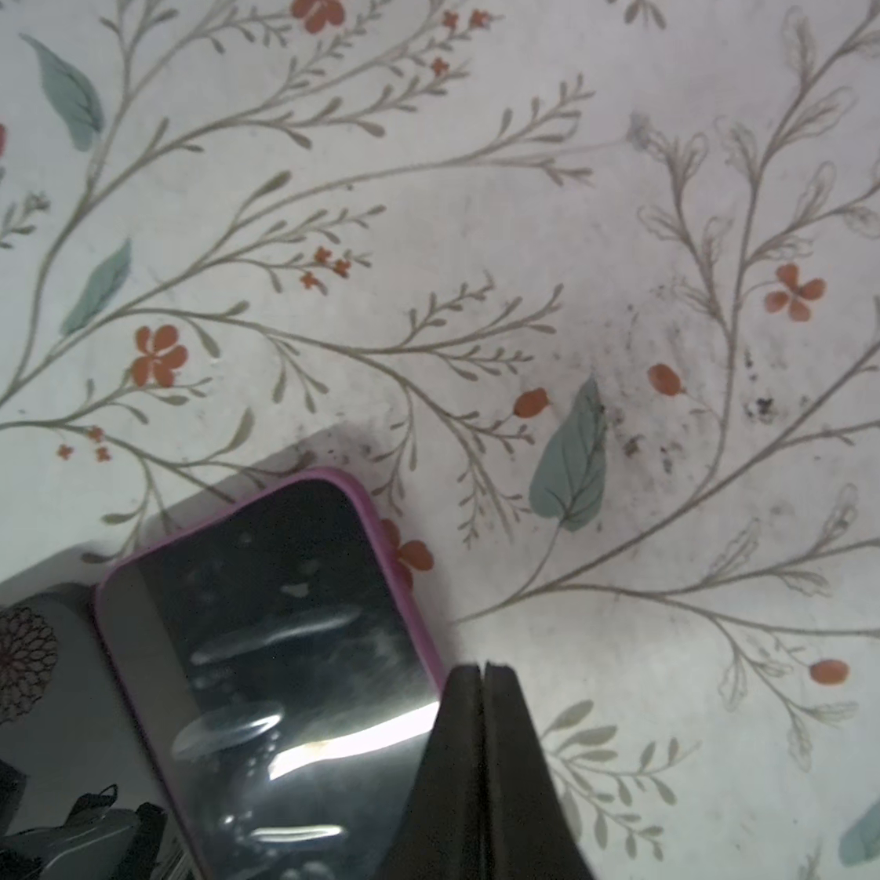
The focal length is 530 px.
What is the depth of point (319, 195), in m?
0.13
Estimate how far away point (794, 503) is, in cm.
11.8
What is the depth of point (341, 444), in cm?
12.9
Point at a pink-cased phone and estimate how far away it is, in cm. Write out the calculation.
Location: (267, 631)
Endpoints: (150, 751), (428, 635)
Apparent size = √((428 − 150)² + (751 − 635)²) = 301 px
Physical size ≈ 7.4 cm
Distance = focal length × physical size / apparent size = 530 × 7.4 / 301 = 13.0 cm
